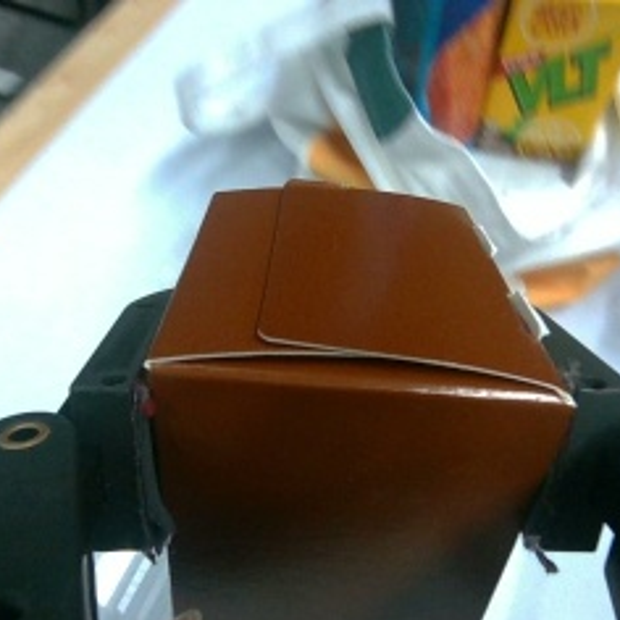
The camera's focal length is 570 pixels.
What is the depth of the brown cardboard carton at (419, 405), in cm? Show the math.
Physical size ≈ 5.3 cm
Edges: (156, 405), (571, 405)
Apparent size = 571 - 156 = 415 px
Distance from the camera = focal length × physical size / apparent size = 570 × 5.3 / 415 = 7.3 cm
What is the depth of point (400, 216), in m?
0.116
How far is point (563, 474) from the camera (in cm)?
7.7
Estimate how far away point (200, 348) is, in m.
0.074
